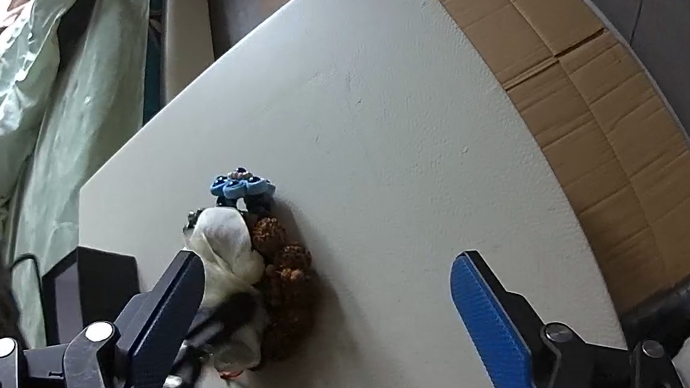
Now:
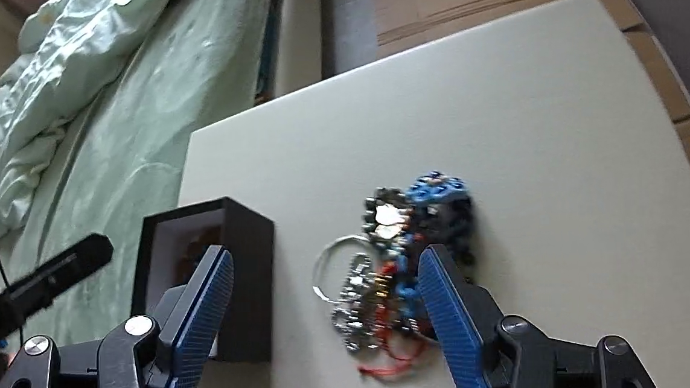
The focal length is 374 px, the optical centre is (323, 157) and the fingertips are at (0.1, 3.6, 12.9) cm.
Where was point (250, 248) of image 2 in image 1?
[115, 286]
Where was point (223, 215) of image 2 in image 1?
[78, 263]
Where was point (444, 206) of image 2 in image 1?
[246, 201]
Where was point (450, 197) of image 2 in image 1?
[240, 193]
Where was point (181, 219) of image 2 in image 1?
[64, 272]
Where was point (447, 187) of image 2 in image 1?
[241, 184]
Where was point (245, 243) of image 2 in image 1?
[108, 284]
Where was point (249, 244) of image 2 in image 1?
[112, 284]
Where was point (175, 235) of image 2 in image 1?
[73, 284]
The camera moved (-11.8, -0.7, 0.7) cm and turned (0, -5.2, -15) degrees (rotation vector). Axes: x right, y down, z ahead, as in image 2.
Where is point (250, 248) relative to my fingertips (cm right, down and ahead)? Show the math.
Match in image 1: (115, 286)
Lens distortion: too large to triangulate
Estimated depth ~ 26.6 cm
Right of the camera ~ -5.4 cm
Down from the camera ~ 6.7 cm
From the fingertips = (right, down, depth) - fingertips = (-5.4, 6.7, 26.6) - (0.1, 3.6, 12.9) = (-5.5, 3.1, 13.7) cm
Would closing now pinch that exact spot? no
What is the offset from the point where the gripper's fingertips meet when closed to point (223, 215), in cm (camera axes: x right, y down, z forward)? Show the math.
Match in image 1: (78, 263)
Lens distortion: too large to triangulate
Estimated depth ~ 25.3 cm
Right of the camera ~ -7.0 cm
Down from the camera ~ 4.0 cm
From the fingertips = (right, down, depth) - fingertips = (-7.0, 4.0, 25.3) - (0.1, 3.6, 12.9) = (-7.1, 0.4, 12.4) cm
Would closing now pinch that exact spot? no
